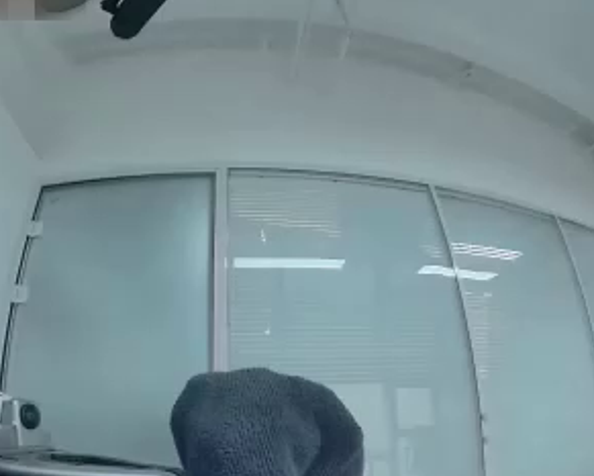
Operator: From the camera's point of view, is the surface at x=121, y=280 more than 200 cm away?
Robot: no
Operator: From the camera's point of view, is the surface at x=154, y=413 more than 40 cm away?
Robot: yes
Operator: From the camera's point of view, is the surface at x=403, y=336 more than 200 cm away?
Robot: no
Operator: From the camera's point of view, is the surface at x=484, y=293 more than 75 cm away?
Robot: yes
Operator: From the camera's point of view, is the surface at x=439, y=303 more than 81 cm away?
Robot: yes
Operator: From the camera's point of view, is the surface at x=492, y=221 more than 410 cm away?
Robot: no
